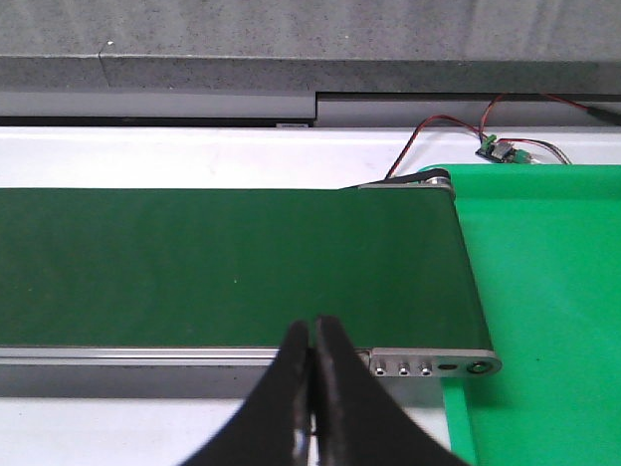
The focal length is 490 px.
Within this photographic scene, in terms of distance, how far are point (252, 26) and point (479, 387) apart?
0.441 meters

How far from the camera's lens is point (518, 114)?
566mm

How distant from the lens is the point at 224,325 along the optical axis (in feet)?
1.050

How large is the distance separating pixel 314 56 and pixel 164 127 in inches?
7.94

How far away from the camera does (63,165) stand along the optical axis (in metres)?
0.537

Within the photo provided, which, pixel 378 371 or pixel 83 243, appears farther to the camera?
pixel 83 243

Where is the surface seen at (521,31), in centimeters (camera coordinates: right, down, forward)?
(23.3, -22.2, 54.0)

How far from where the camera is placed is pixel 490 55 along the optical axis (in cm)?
50.4

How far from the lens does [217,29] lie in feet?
1.805

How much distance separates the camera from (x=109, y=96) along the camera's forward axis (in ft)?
1.836

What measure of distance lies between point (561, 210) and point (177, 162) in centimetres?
39.7

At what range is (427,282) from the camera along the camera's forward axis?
34.1 centimetres

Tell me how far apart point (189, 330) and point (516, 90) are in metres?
0.418

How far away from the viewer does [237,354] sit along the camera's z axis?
30.9 cm

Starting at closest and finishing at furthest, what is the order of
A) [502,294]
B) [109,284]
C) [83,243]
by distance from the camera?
[109,284] < [83,243] < [502,294]

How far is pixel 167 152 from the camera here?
550mm

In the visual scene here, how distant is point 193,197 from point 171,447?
0.608 ft

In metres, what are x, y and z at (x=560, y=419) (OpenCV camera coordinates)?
(0.170, 0.126, 0.338)

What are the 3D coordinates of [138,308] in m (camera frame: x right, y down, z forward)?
(-0.114, 0.050, 0.329)

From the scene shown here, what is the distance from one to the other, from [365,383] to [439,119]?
20.96 inches

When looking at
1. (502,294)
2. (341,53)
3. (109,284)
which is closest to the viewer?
(109,284)

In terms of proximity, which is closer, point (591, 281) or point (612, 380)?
point (612, 380)
